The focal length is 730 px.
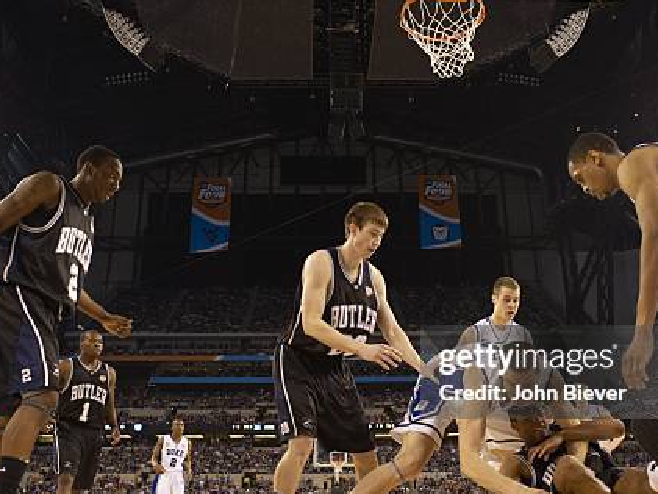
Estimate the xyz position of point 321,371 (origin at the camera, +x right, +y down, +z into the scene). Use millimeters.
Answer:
(-45, 725, 4213)

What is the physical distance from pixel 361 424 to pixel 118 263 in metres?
22.4

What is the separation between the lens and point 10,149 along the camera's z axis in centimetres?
1774

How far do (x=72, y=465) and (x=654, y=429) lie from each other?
508 cm

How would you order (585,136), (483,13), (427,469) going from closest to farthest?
(585,136)
(483,13)
(427,469)

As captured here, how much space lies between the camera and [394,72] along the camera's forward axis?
14.4 m

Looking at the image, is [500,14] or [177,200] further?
[177,200]

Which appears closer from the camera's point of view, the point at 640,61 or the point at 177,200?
the point at 640,61

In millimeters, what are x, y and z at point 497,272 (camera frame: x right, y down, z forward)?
(5692, 873, 24412)

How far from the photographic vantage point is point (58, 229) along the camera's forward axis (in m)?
3.56

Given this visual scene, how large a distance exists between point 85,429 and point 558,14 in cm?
1048

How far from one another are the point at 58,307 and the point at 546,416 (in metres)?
2.57

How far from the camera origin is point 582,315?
66.5 ft

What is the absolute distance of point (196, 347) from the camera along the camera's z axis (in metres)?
25.3

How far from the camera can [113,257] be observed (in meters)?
25.3

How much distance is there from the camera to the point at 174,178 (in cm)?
2513

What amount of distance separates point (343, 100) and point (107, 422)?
33.4 ft

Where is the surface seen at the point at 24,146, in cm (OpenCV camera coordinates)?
(-743, -245, 1783)

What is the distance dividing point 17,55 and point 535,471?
15846 millimetres

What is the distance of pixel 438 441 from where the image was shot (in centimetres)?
375

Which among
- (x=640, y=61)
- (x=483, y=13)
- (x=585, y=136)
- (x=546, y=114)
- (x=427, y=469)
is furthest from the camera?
(x=427, y=469)

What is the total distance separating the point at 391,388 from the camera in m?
26.1

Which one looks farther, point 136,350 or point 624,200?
point 136,350
